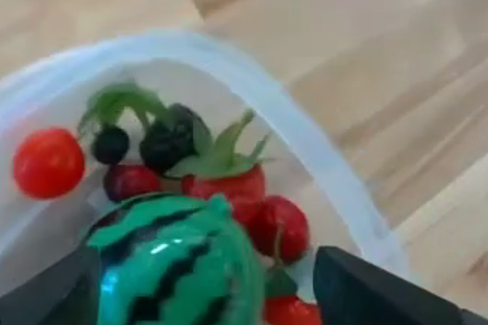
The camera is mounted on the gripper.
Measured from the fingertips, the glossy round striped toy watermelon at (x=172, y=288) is 0.015 m away.
